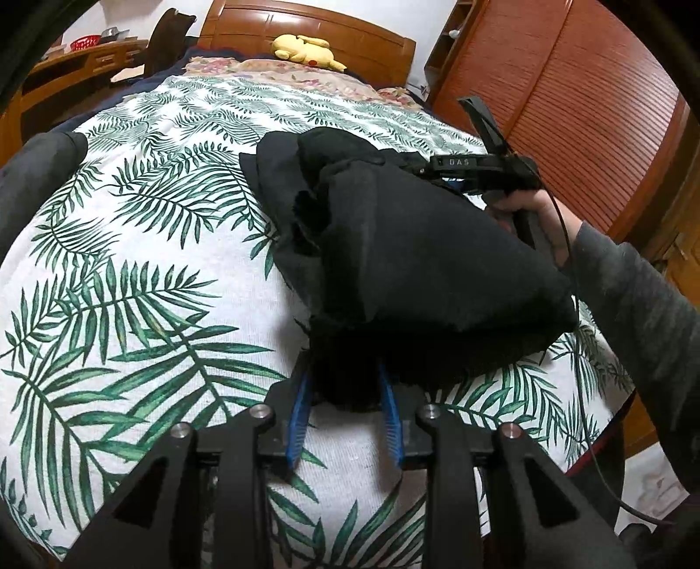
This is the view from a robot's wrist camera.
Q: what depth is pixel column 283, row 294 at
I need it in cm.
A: 16.1 cm.
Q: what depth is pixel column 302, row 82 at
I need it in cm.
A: 102.9 cm.
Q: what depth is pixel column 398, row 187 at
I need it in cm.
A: 11.3 cm.
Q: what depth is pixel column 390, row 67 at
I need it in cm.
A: 139.9 cm.
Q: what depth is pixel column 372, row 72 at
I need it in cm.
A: 138.9 cm.
